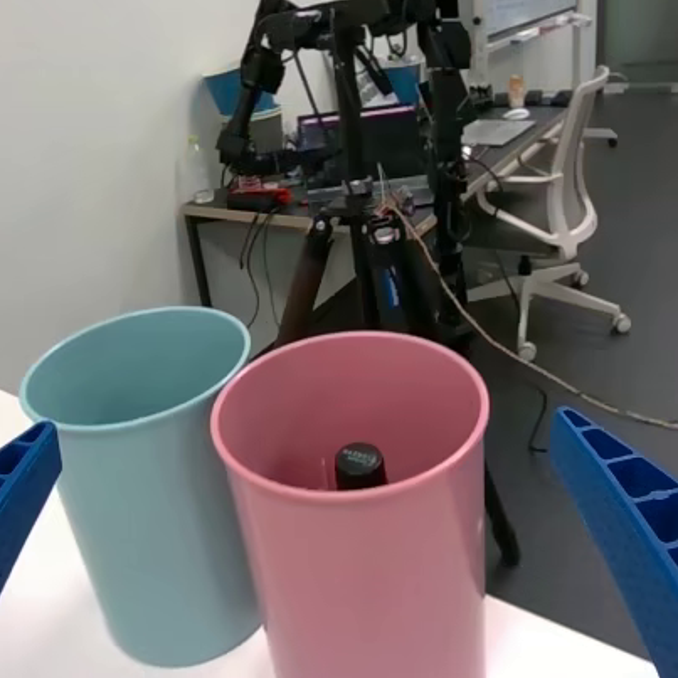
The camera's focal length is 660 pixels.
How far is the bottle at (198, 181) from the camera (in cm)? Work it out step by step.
Actual span: about 18.8 cm
Opposite edges: (188, 144), (204, 203)
Apparent span = sqrt((204 - 188)^2 + (203 - 144)^2) = 61 px
Distance from the camera = focal length * actual span / apparent span = 660 * 18.8 / 61 = 203.4 cm
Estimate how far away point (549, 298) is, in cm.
266.5
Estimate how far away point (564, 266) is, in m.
2.663
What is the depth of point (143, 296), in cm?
199.1
